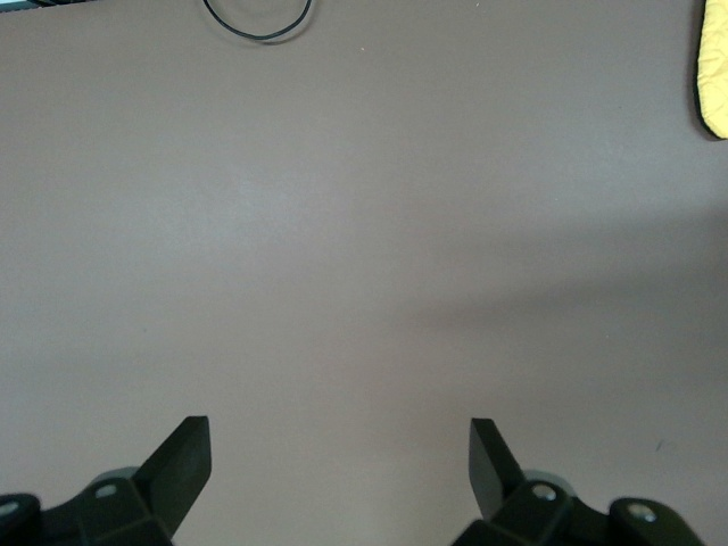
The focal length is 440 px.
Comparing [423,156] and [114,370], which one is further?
[114,370]

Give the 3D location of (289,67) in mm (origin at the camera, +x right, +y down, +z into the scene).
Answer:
(-102, -276, 575)

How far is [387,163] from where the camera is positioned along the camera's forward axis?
1.917 feet

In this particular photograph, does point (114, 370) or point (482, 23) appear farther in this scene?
point (114, 370)

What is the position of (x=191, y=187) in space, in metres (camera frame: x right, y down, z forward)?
(-0.240, -0.124, 0.599)

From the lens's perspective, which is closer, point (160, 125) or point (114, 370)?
point (160, 125)

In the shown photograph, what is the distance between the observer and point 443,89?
0.571 metres

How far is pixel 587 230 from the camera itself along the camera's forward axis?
0.587 metres

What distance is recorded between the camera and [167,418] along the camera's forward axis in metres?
0.642

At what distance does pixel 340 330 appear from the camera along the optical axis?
2.017 feet

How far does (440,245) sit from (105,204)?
0.465 metres

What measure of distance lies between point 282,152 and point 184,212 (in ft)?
0.518

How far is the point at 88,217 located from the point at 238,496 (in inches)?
17.99

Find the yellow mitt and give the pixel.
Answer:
(714, 67)

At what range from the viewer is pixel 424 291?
60.3cm

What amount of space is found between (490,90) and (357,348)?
38.7 centimetres

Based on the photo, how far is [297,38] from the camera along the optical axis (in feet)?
1.869

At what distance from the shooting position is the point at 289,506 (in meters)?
0.653
